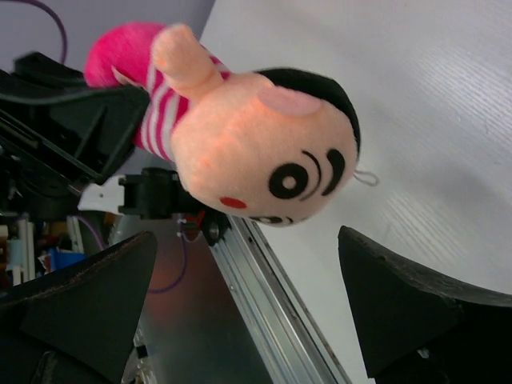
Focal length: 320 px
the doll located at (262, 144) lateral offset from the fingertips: 0.007 m to the right.
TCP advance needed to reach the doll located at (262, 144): 0.031 m.
